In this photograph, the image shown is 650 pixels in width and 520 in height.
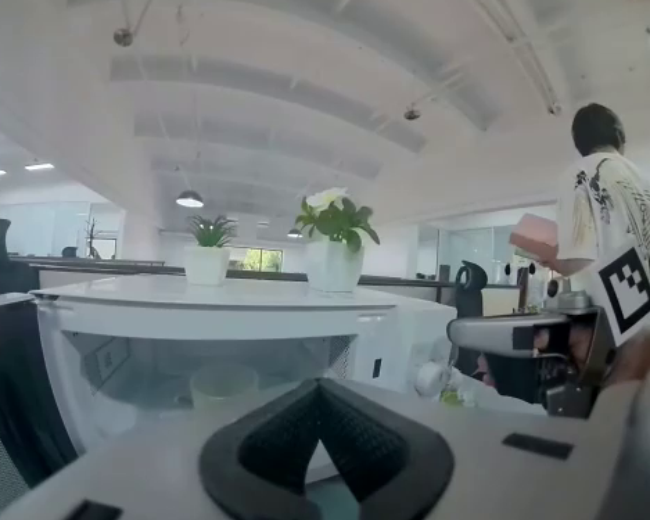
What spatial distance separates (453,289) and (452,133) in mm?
3324

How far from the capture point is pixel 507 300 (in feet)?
4.568

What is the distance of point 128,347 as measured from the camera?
25.3cm

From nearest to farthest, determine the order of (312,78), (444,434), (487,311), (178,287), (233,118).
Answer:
(444,434)
(178,287)
(487,311)
(312,78)
(233,118)

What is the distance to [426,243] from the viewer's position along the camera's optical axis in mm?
4750

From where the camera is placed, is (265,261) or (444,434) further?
(265,261)

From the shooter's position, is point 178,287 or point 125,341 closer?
point 178,287

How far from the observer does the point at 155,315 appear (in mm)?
130

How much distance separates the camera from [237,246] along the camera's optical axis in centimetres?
506.9

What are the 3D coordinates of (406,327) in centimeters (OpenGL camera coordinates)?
(8.7, -7.1, -20.8)

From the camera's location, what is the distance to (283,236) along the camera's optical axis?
5587 mm

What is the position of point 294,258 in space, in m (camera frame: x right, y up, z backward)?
(-0.833, 0.040, -5.688)

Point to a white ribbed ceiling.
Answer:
(286, 54)

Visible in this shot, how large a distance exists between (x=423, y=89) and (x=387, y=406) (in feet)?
11.532

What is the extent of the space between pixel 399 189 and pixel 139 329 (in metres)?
4.661

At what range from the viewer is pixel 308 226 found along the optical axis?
293 mm

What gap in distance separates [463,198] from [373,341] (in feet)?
12.207

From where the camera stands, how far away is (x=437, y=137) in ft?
10.372
